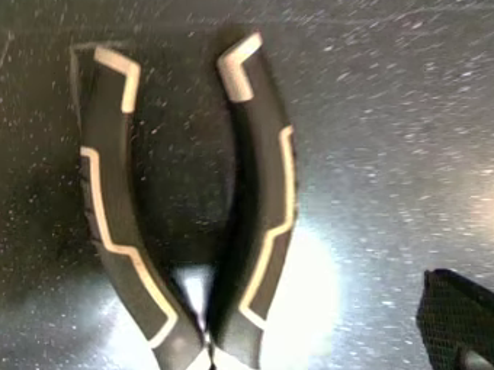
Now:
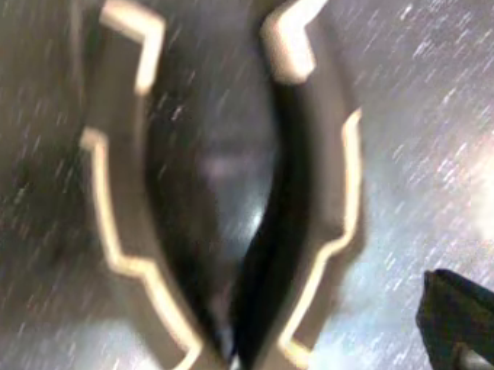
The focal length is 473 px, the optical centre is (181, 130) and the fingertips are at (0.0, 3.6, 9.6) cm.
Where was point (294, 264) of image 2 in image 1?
[249, 246]
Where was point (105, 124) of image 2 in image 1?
[97, 141]
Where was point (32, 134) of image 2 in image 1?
[40, 152]
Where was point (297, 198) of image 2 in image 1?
[249, 193]
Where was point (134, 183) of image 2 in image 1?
[120, 185]
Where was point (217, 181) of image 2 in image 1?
[187, 183]
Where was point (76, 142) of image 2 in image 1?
[75, 156]
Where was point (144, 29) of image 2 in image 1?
[126, 69]
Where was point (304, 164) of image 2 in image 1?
[253, 167]
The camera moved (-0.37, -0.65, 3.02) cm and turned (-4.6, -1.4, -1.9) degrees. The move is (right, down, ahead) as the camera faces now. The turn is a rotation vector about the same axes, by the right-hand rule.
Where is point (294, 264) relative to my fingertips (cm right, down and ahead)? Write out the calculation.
Match in image 1: (249, 246)
Lens distortion: small
Without the rotation = (249, 246) rotated by (4.6, 1.4, 1.9) degrees = (256, 209)
Parallax in y = 209 - 264 = -55 px
Pixels from centre = 209 - 130 = 79 px
Depth = (focal length × move down - pixels from centre × move ahead) / parallax = (473 × (-0.65) - 79 × 3.02) / (-55) = (-307.45 - 238.58) / (-55) = -546.03 / (-55) = 9.9 cm
Right of the camera = (x - centre x) × depth / focal length = (294 - 181) × 9.9 / 473 = 2.4 cm
Down from the camera = (y - centre y) × depth / focal length = (264 - 130) × 9.9 / 473 = 2.8 cm
Offset = (right, down, depth) - fingertips = (2.4, 2.8, 9.9) - (0.0, 3.6, 9.6) = (2.4, -0.8, 0.3) cm
Is that point where the fingertips would close? maybe
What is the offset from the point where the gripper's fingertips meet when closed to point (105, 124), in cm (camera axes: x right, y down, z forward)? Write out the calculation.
Match in image 1: (97, 141)
Lens distortion: small
Without the rotation = (97, 141) rotated by (4.6, 1.4, 1.9) degrees = (109, 100)
Parallax in y = 100 - 124 = -24 px
Pixels from centre = 100 - 130 = -30 px
Depth = (focal length × move down - pixels from centre × move ahead) / parallax = (473 × (-0.65) - (-30) × 3.02) / (-24) = (-307.45 - (-90.6)) / (-24) = -216.85 / (-24) = 9.0 cm
Right of the camera = (x - centre x) × depth / focal length = (105 - 181) × 9.0 / 473 = -1.4 cm
Down from the camera = (y - centre y) × depth / focal length = (124 - 130) × 9.0 / 473 = -0.1 cm
Offset = (right, down, depth) - fingertips = (-1.4, -0.1, 9.0) - (0.0, 3.6, 9.6) = (-1.4, -3.7, -0.6) cm
Is that point where the fingertips would close? no
